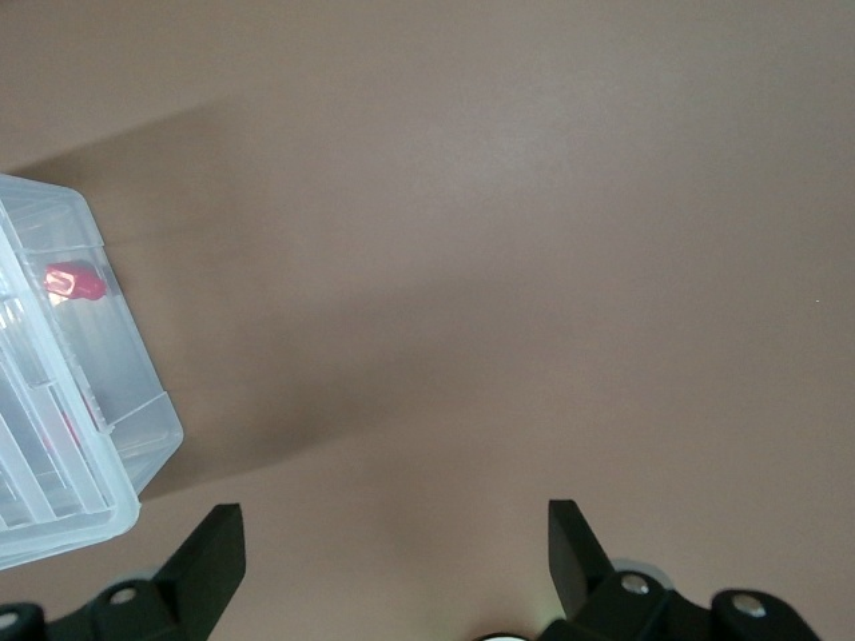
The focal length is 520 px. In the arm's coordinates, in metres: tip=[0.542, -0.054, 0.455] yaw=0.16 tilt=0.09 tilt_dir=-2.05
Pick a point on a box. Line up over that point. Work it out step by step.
Box: pixel (90, 428)
Spot straight below the gripper: (439, 299)
Offset right in the picture: about -0.299 m
Offset up in the picture: about -0.080 m
Picture right, in the arm's axes = (cos(yaw), sin(yaw)) = (cos(0.16), sin(0.16)) = (0.987, 0.159)
Picture up, in the arm's axes = (-sin(yaw), cos(yaw)) = (-0.159, 0.987)
Move = offset right * picture right + offset up * picture up = -0.299 * (0.987, 0.159) + (-0.080) * (-0.159, 0.987) = (-0.282, -0.127) m
Target = tip + move = (0.542, -0.054) + (-0.282, -0.127) = (0.260, -0.181) m
Length of the move = sqrt((-0.282)^2 + (-0.127)^2) = 0.309 m
Already lined up (within 0.02 m)? 0.309 >= 0.02, so no
